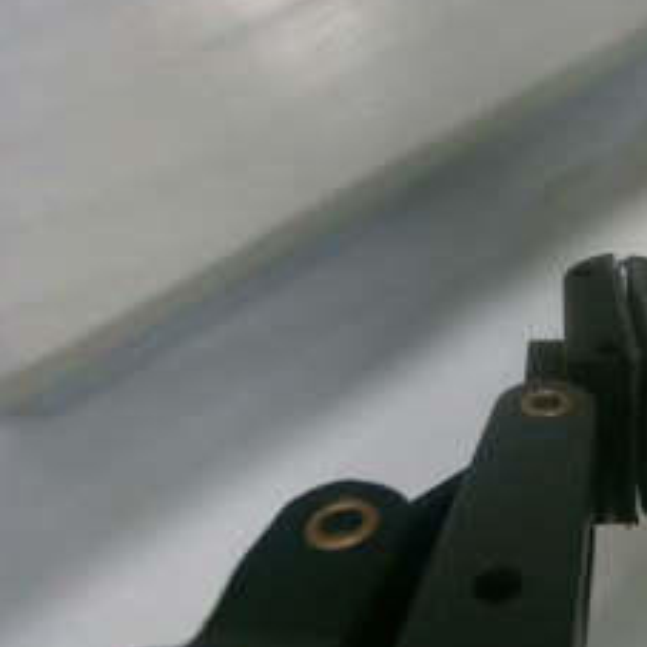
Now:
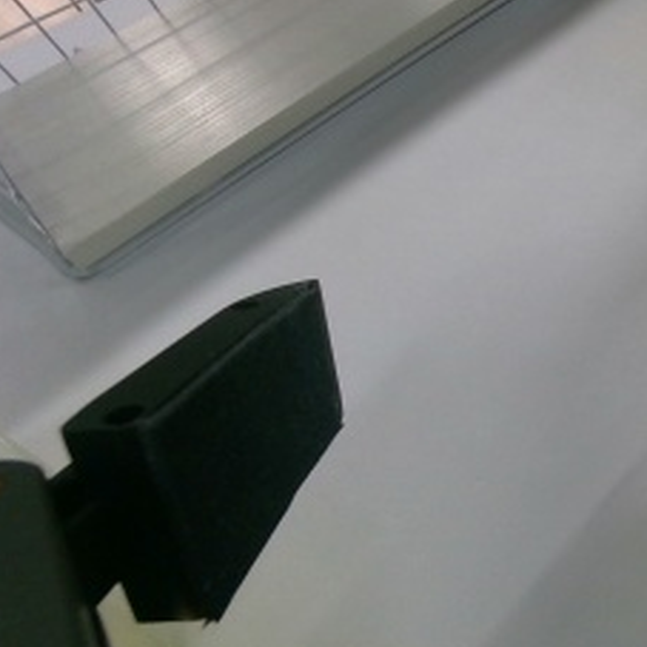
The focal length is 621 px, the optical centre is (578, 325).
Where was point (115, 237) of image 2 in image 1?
[63, 367]
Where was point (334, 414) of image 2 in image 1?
on the gripper
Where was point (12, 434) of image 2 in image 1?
out of view
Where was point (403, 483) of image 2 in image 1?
out of view
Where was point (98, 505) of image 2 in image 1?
on the gripper
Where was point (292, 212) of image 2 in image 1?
[361, 365]
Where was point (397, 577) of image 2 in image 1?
out of view
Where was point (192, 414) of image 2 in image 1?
on the gripper
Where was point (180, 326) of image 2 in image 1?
[166, 570]
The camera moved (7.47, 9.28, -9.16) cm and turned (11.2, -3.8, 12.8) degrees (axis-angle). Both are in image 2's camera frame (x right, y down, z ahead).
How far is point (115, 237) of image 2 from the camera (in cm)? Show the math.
In image 1: (63, 367)
Lens distortion: too large to triangulate
Estimated depth: about 22.8 cm
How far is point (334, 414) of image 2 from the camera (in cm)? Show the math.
In image 1: it moves with the camera, so can't triangulate
Estimated depth: about 9.4 cm
